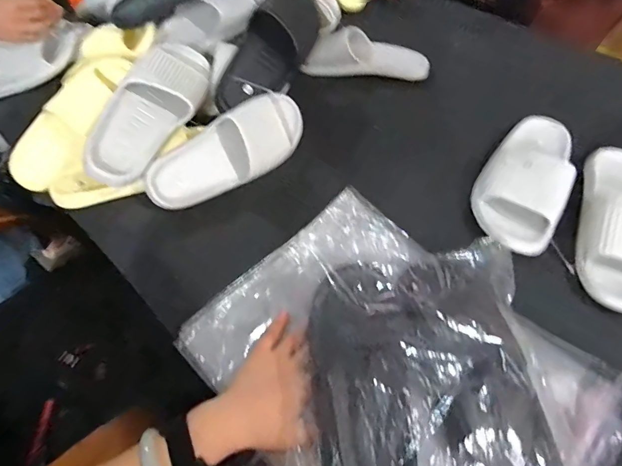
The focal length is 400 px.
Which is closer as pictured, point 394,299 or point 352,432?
point 352,432

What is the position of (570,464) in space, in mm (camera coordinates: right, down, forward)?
(252, 224, 408)

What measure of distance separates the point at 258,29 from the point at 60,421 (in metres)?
0.844

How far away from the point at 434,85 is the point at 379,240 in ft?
1.360

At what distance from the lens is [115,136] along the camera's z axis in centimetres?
54.9

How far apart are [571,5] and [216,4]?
1.169m

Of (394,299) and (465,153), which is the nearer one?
(394,299)

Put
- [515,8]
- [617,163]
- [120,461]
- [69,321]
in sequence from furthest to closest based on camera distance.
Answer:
[515,8] → [69,321] → [617,163] → [120,461]

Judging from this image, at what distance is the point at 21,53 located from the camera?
0.747 meters

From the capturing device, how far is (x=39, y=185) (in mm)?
624

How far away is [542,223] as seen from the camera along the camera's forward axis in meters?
0.554

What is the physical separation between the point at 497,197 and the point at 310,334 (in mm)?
337

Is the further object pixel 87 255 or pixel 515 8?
pixel 515 8

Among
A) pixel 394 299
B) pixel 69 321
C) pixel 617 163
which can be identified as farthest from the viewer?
pixel 69 321

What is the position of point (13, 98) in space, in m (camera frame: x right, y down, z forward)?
(-0.597, -0.271, 0.775)

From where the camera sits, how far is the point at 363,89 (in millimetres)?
795

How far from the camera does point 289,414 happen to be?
16.48 inches

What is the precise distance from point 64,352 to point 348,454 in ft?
2.402

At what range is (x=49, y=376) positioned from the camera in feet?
2.785

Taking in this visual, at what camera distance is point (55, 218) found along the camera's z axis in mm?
1193

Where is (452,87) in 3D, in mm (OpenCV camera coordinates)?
(274, -285, 766)

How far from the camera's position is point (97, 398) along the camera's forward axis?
2.808 ft

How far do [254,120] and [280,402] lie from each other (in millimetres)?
389
